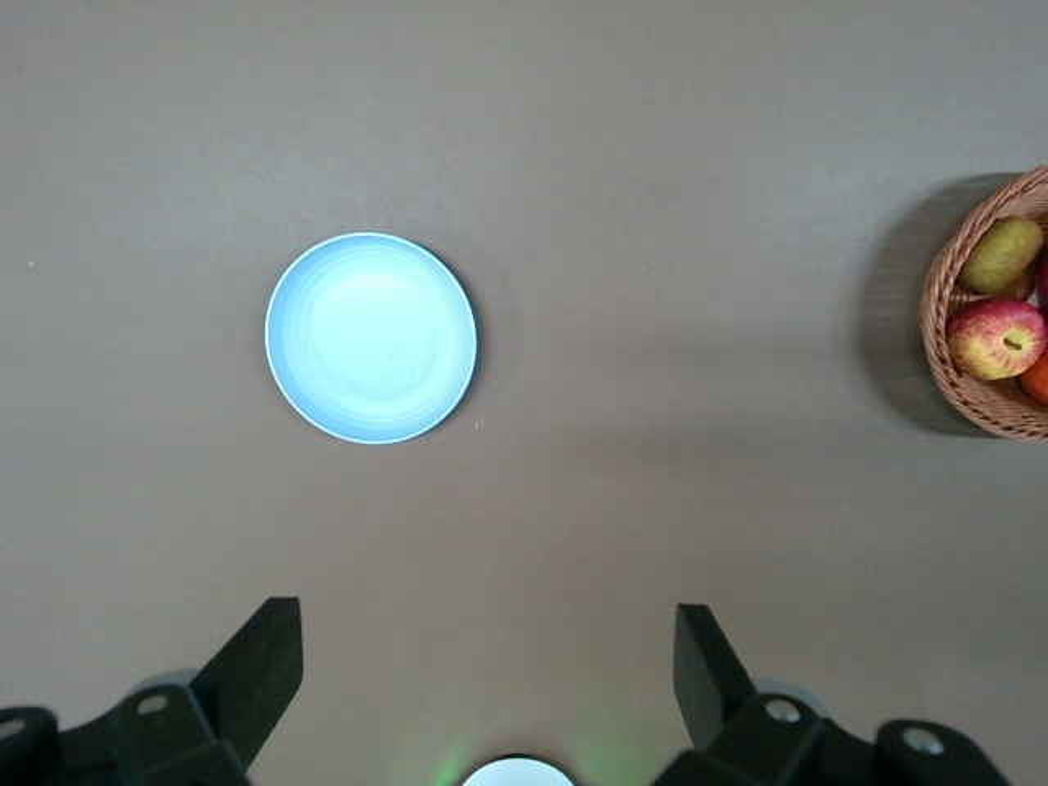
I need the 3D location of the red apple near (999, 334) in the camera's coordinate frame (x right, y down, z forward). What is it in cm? (40.6, -5.6, 54.2)
